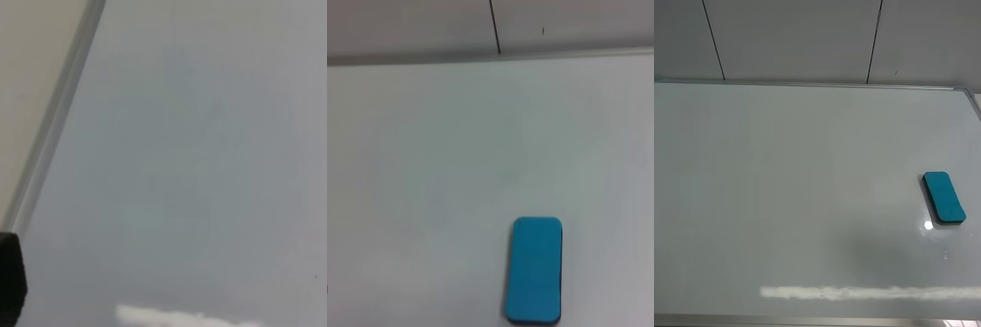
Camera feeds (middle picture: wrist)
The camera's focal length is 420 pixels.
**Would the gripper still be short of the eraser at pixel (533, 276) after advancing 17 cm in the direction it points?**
yes

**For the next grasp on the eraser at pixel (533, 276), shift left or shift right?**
In the photo, the eraser at pixel (533, 276) is found to the right of the gripper.

